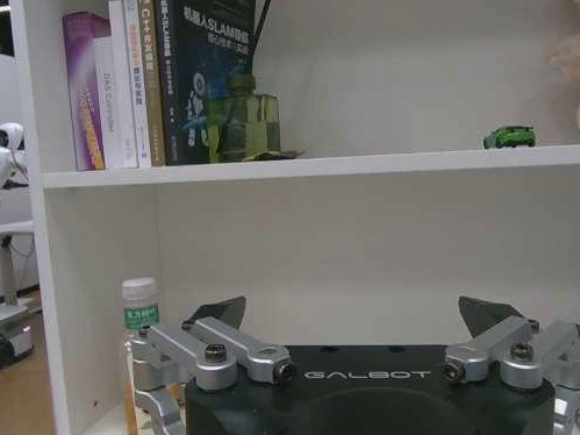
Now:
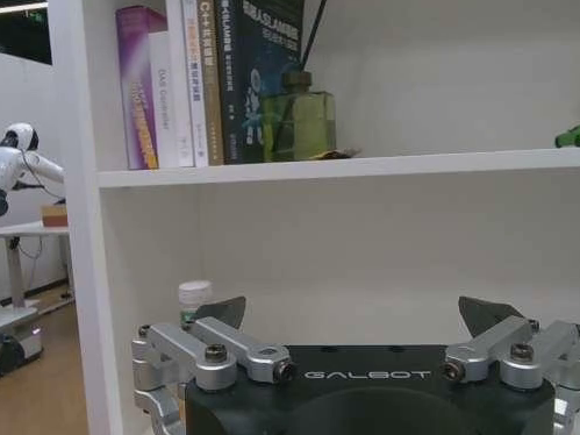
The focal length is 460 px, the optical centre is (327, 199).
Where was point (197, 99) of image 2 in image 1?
[139, 102]
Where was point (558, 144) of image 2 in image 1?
[486, 145]
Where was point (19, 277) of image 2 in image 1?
[11, 276]
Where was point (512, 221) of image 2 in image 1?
[456, 220]
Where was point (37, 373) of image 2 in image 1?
[27, 371]
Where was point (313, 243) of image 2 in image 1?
[266, 241]
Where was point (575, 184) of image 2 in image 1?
[517, 183]
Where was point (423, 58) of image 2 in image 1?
[370, 61]
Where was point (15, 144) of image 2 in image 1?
[5, 144]
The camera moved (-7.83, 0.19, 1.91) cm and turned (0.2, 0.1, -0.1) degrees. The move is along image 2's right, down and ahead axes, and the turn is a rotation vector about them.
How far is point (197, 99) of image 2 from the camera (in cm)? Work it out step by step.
Match in image 1: (139, 102)
Lens distortion: small
Corrected for the turn = (139, 102) rotated by (-0.2, -0.1, 0.1) degrees = (138, 103)
Shift in x = 138 - 197 = -59 px
Pixels from centre = 138 - 327 = -189 px
Depth = (focal length * move right - pixels from centre * move ahead) / shift = (460 * (-7.83) - (-189) * 1.91) / (-59) = (-3601.8 - (-360.99)) / (-59) = -3240.81 / (-59) = 54.9 cm
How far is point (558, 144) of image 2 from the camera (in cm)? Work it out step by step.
Match in image 1: (486, 145)
Lens distortion: small
Corrected for the turn = (486, 145) rotated by (-0.2, -0.1, 0.1) degrees = (485, 147)
Shift in x = 485 - 558 = -73 px
Pixels from centre = 485 - 327 = 158 px
Depth = (focal length * move right - pixels from centre * move ahead) / shift = (460 * (-7.83) - 158 * 1.91) / (-73) = (-3601.8 - 301.78) / (-73) = -3903.58 / (-73) = 53.5 cm
